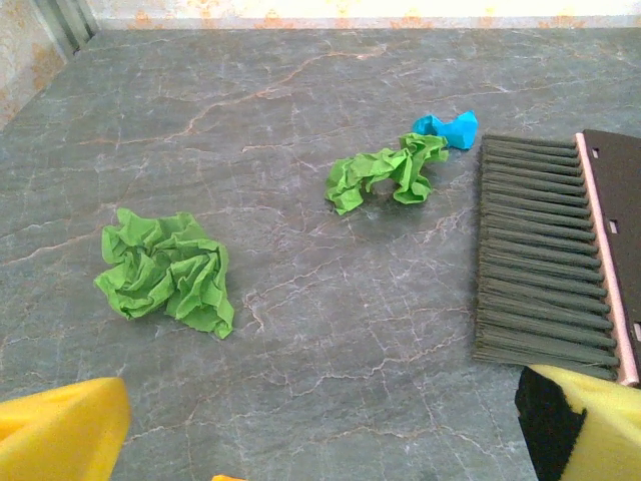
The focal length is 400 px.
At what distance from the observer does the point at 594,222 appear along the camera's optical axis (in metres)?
0.19

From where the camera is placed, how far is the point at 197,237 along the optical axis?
0.620 ft

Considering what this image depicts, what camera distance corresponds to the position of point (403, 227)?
8.44 inches

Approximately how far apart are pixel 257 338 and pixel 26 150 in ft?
0.76

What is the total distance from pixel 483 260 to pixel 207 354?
0.446ft

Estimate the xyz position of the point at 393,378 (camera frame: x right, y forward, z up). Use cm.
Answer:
(3.2, 16.5, -5.7)

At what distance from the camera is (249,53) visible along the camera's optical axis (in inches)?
13.75

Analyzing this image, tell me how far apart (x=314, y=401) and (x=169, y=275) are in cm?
8.3

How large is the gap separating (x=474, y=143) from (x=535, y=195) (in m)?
0.06

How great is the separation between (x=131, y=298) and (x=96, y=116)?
19.3 centimetres

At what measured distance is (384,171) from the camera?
0.651 ft

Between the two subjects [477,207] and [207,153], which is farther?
[207,153]

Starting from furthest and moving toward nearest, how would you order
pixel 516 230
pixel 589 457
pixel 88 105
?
pixel 88 105, pixel 516 230, pixel 589 457

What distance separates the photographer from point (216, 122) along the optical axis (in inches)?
11.23

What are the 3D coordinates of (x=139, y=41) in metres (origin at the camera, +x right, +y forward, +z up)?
(-0.170, 0.378, 0.193)

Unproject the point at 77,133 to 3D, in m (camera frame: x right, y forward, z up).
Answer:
(-0.175, 0.287, 0.079)

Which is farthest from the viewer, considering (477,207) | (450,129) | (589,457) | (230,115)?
(230,115)

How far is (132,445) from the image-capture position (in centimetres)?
15.4

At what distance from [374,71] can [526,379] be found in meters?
0.28

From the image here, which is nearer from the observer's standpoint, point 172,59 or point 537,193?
point 537,193

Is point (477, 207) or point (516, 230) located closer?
point (516, 230)

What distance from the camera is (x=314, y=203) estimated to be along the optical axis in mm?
229

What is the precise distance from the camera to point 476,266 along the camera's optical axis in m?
0.20
